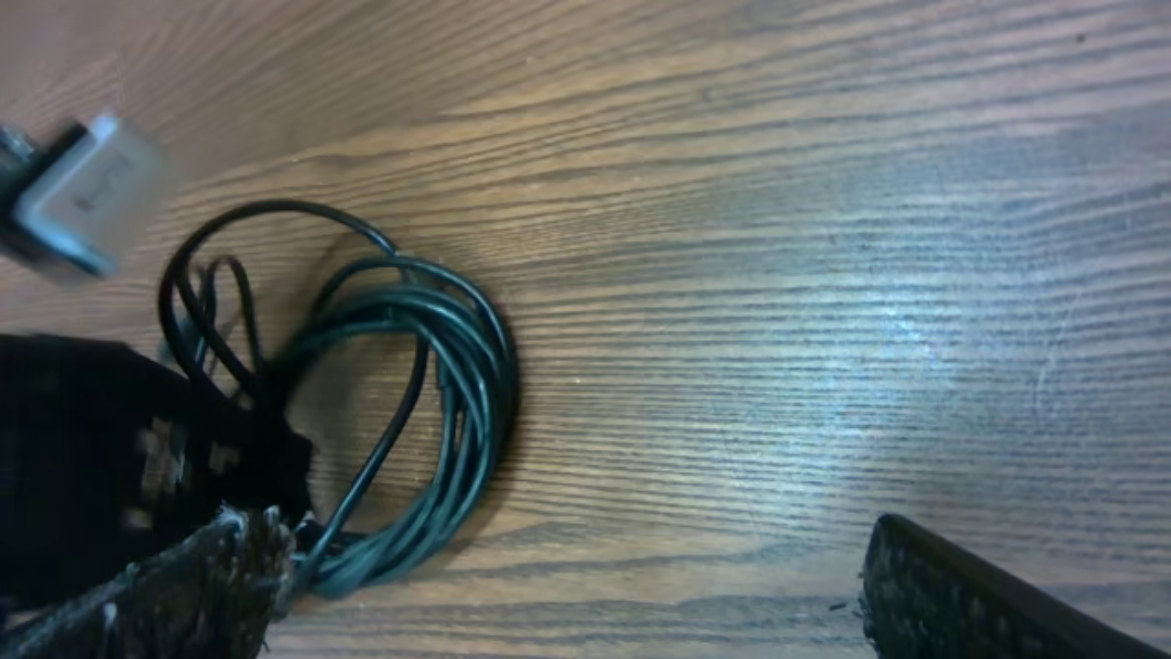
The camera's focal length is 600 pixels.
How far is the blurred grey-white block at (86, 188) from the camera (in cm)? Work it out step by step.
True size ≈ 4.2 cm
Endpoints: (86, 123), (86, 279)
Apparent size = 279 - 123 = 156 px
Distance from the camera = focal length × true size / apparent size = 600 × 4.2 / 156 = 16.2 cm
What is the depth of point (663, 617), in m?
0.175
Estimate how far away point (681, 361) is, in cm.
18.7
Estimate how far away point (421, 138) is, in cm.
25.7
